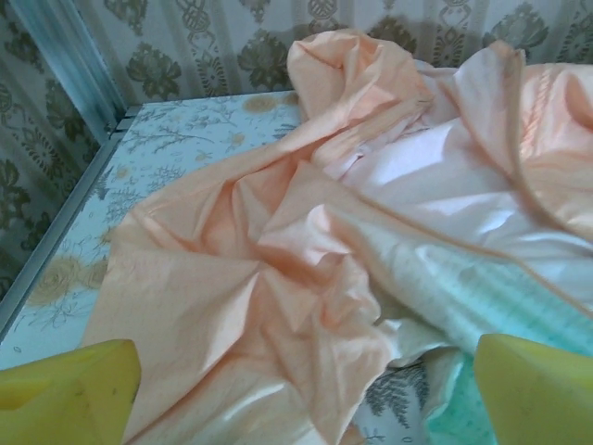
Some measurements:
How far from the camera would you say the point at <162, 171> is? [centimetres] Leave out the unit. 34.5
What distance separates the point at <185, 335> from the camera? [centimetres] Leave out the unit. 20.6
How far back from the lens is the point at <51, 162>? [centimetres] Leave out the unit. 39.2
How far back from the lens is the point at <325, 50>? [centimetres] Leave out the unit. 37.1
What's the range from the camera to the point at <231, 264>? [centimetres] Leave out the unit. 22.6
Tell me the distance between the camera and the point at <88, 86>. [centimetres] Leave out the unit. 43.5
